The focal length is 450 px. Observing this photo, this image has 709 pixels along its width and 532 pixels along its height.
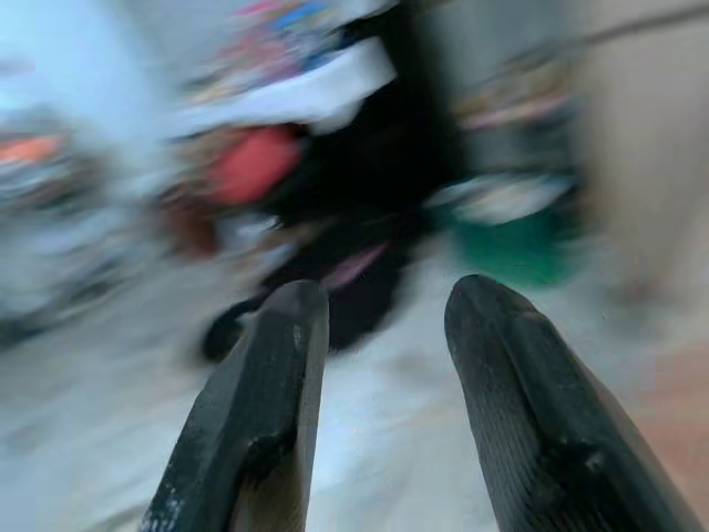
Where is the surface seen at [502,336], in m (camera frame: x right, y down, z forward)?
(0.023, 0.012, 0.072)

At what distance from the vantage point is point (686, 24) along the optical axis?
801 millimetres

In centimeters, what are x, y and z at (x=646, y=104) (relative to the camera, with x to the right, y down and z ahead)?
(56.4, -31.2, 87.4)

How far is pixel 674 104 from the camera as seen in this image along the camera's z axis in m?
0.849

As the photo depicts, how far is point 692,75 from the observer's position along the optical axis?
2.690 feet

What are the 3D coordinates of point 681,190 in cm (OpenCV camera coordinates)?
(65.2, -14.9, 89.9)

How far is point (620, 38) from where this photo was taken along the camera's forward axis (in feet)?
2.807

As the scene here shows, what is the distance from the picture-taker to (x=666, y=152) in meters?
0.887

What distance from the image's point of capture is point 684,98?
32.94 inches

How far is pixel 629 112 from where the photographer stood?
0.896 m

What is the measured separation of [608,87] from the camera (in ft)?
2.968

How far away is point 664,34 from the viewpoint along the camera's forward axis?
82.1cm
